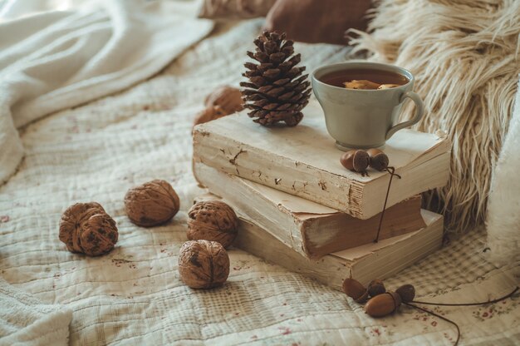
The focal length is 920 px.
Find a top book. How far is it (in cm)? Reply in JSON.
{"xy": [321, 160], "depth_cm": 72.6}
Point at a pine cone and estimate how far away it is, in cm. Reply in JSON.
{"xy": [275, 81], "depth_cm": 76.9}
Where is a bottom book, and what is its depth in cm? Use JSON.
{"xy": [346, 259], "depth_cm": 71.3}
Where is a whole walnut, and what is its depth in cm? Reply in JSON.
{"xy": [88, 229], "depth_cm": 76.1}
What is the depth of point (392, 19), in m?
0.918
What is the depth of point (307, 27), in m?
0.998
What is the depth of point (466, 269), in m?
0.749
